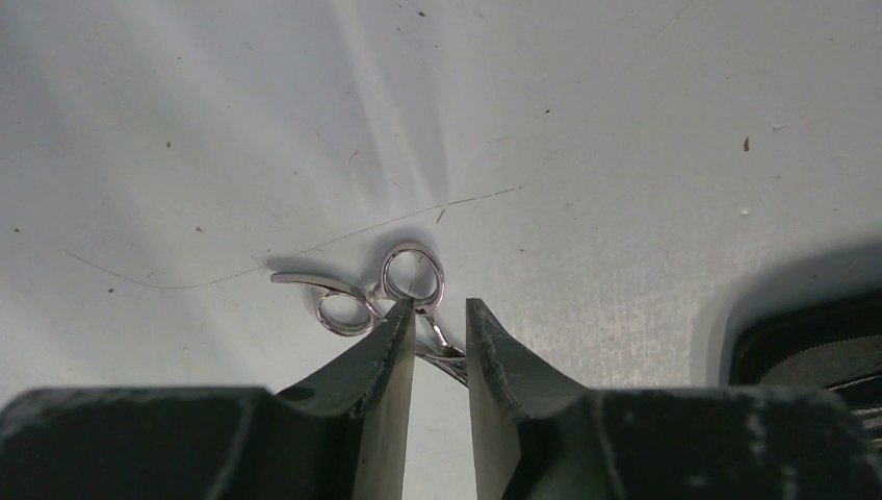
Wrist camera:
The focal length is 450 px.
1. Which one's nearer to the gripper jaws — the black pouch at column 812, row 346 or the silver scissors at column 442, row 353?
the silver scissors
